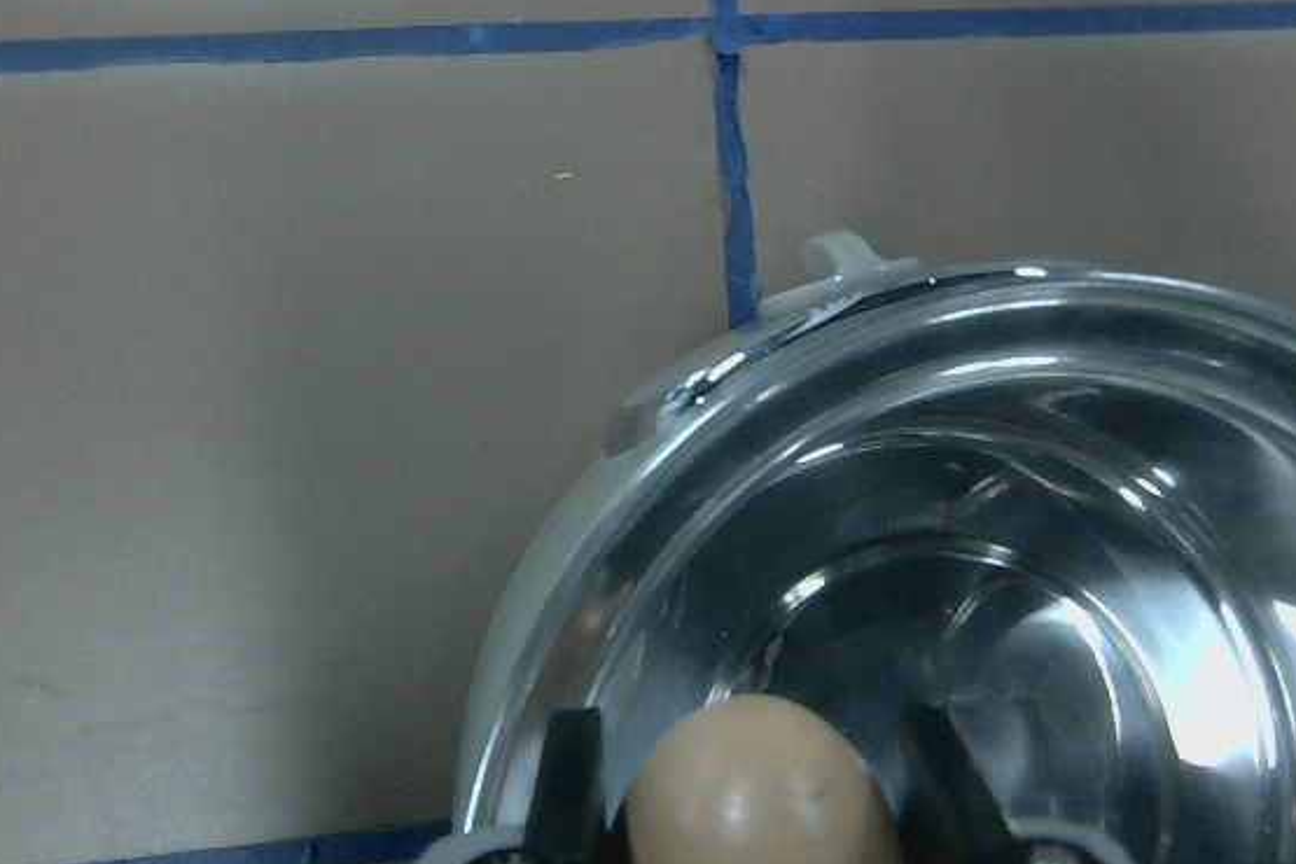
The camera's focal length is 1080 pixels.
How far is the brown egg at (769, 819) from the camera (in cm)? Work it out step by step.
Real size ~ 3.5 cm
Edge pixels: (629, 819), (893, 819)
Apparent size = 893 - 629 = 264 px
Depth = focal length * real size / apparent size = 1080 * 3.5 / 264 = 14.3 cm
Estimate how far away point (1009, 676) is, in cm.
29.4
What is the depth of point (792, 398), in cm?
20.8
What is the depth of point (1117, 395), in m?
0.236
